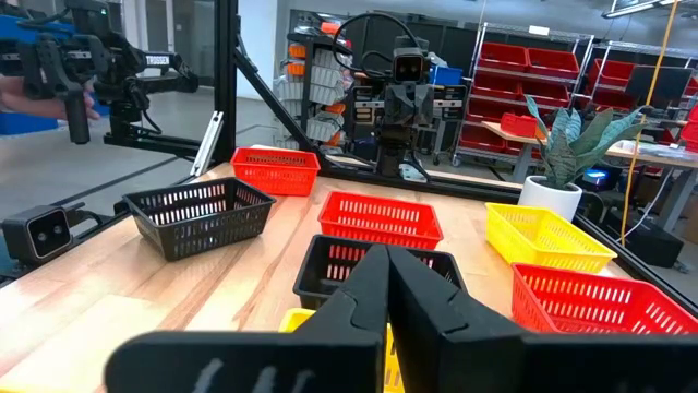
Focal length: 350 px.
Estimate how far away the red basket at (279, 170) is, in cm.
58.5
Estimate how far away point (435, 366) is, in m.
0.061
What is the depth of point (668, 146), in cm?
236.0
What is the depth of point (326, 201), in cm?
47.2
